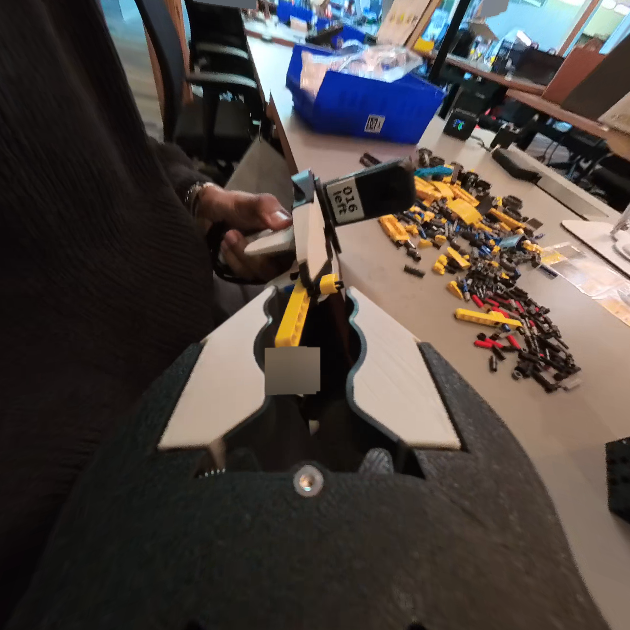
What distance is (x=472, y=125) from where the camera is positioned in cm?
72.4

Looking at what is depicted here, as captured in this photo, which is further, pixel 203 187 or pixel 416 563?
pixel 203 187

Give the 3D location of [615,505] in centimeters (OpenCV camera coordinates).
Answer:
(20.3, 12.9, 17.9)

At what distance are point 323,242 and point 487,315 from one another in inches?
8.23

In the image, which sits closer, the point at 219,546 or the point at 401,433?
the point at 219,546

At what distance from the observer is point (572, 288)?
14.13 inches

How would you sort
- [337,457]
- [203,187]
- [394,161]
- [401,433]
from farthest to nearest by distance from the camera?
[203,187] → [394,161] → [337,457] → [401,433]

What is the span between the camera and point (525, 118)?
1.930m

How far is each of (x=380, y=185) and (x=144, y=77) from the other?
149.46 inches

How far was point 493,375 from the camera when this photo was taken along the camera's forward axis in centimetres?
23.8

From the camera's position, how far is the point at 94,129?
0.166 metres

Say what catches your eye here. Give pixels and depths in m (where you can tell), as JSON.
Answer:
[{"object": "yellow beam", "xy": [293, 317], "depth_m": 0.127}, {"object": "grey table", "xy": [392, 306]}]

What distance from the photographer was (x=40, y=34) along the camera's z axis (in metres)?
0.133

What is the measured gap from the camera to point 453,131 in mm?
747

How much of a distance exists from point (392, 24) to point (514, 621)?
5.724 ft

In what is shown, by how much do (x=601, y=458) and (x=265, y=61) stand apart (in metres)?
1.471

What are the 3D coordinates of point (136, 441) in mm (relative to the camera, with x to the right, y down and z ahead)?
(-42, 30, 63)

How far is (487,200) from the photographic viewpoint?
39.9 cm
